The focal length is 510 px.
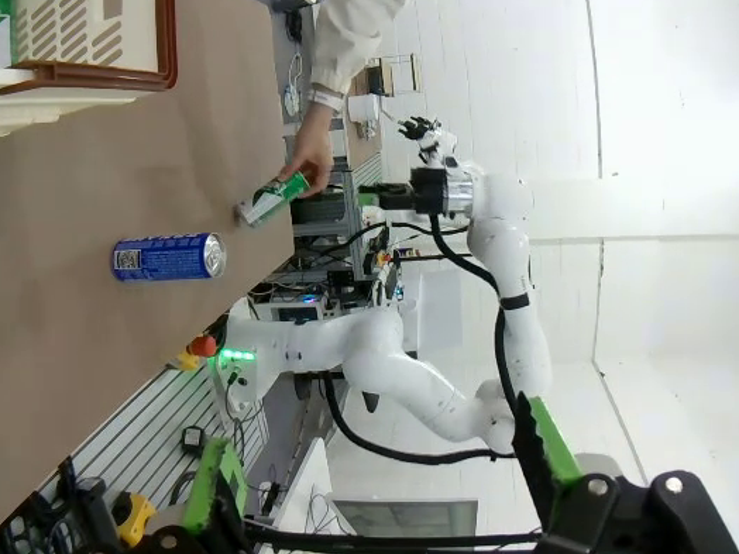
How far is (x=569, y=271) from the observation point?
435.6 cm

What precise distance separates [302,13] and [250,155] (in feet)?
12.604

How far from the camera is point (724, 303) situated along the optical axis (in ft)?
13.034

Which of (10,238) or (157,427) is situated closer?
(10,238)

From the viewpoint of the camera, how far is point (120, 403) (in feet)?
1.822

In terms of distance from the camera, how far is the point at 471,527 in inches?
44.37

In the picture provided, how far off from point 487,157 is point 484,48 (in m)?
0.937

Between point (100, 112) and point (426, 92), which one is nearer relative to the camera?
point (100, 112)

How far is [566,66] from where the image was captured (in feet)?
12.424

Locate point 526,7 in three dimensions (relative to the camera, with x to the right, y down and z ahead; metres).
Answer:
(1.319, -2.232, 3.706)

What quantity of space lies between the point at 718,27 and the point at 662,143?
1219 mm

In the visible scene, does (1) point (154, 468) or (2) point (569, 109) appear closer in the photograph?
(1) point (154, 468)

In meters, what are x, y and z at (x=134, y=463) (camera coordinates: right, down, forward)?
(-0.399, 0.317, 0.769)

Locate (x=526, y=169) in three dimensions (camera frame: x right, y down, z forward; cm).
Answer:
(134.7, -91.7, 417.7)

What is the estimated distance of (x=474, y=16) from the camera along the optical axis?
3.844 meters

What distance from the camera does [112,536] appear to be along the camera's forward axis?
0.619 meters

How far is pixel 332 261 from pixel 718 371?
140.55 inches

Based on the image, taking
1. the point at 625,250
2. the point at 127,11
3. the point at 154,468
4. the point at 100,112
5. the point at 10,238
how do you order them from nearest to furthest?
the point at 127,11 → the point at 10,238 → the point at 100,112 → the point at 154,468 → the point at 625,250

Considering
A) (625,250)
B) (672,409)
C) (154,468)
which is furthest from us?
(625,250)

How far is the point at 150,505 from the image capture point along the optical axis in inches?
28.77

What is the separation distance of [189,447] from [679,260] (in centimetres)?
442.5

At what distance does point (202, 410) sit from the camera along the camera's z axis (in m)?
1.005

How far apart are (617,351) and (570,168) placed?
1.779m
